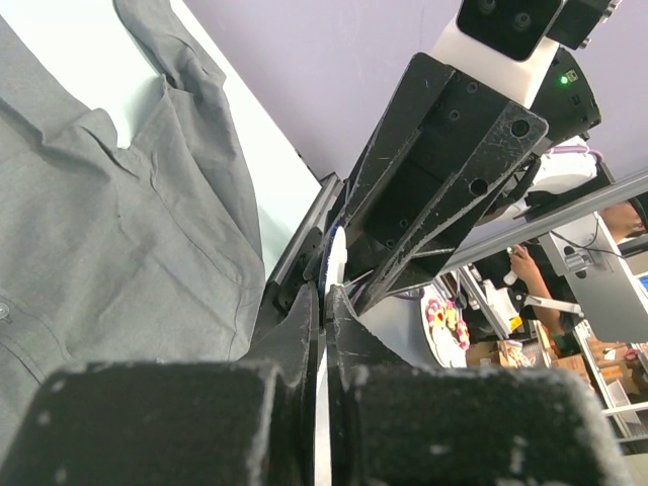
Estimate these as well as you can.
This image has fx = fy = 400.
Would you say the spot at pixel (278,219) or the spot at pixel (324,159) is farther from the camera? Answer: spot at pixel (324,159)
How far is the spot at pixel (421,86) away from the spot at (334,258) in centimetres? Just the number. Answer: 11
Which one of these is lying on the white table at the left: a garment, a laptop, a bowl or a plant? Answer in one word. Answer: Garment
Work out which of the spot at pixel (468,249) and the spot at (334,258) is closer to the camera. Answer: spot at (334,258)
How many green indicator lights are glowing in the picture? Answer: One
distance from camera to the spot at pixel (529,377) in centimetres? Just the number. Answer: 3
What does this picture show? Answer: A robot gripper's dark fingers are in front of a grey garment on a white table, with another black robotic arm nearby and a cluttered workspace with a person in the background.
